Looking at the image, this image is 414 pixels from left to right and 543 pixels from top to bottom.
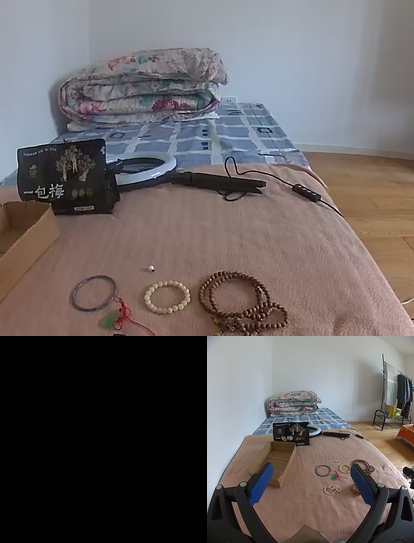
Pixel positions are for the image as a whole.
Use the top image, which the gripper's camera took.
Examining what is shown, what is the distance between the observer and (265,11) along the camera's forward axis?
5.423 ft

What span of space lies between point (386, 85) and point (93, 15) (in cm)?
185.5

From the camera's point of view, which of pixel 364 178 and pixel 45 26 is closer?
pixel 45 26

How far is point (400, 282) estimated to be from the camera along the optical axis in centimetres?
81.5

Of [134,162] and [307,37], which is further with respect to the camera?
[307,37]

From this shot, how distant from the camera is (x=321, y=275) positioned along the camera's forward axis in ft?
1.380

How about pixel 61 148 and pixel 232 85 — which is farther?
pixel 232 85

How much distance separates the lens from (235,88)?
6.026 ft

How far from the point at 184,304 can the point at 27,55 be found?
1.193 meters

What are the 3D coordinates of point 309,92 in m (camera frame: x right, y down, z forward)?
(0.600, -0.488, 1.825)

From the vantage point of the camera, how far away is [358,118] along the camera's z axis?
1866 millimetres

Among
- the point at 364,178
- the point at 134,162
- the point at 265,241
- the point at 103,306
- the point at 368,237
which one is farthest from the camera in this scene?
the point at 364,178

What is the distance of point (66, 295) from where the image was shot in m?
0.406

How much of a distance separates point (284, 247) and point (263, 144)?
623mm

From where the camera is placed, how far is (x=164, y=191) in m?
0.705

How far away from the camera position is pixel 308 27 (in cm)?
167.5

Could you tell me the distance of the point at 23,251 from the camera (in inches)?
17.65

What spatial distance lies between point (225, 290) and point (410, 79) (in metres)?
2.028

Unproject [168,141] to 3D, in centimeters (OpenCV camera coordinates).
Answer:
(-13.6, -9.5, 111.2)

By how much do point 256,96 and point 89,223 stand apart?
146.0 centimetres

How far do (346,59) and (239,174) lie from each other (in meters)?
1.418

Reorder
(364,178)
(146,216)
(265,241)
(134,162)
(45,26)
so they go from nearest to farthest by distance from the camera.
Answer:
(265,241)
(146,216)
(134,162)
(45,26)
(364,178)

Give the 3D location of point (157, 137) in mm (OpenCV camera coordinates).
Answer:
(-188, -122, 1182)
